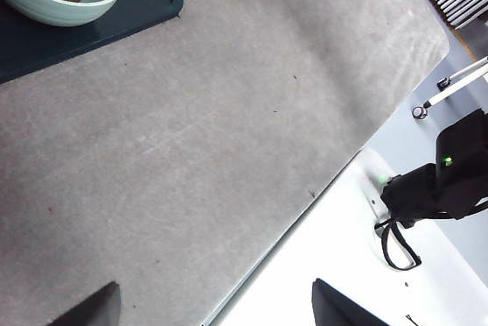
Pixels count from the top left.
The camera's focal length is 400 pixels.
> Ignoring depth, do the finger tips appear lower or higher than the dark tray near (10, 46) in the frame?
lower
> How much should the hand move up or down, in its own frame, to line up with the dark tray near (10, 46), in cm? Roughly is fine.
7 centimetres up
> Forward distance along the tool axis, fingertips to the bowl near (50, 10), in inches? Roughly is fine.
~9 inches
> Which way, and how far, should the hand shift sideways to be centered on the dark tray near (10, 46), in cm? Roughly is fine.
17 centimetres left
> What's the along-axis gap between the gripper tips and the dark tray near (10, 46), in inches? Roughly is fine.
~9 inches
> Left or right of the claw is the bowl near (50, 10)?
left
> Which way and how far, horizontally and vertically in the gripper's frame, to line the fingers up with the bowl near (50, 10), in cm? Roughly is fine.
13 centimetres left, 10 centimetres up
